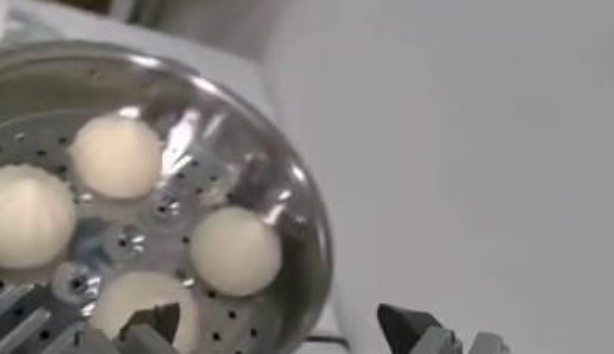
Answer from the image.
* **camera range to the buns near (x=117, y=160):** 16 in
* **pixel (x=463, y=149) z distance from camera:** 21 in
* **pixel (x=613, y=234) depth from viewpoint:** 16 in
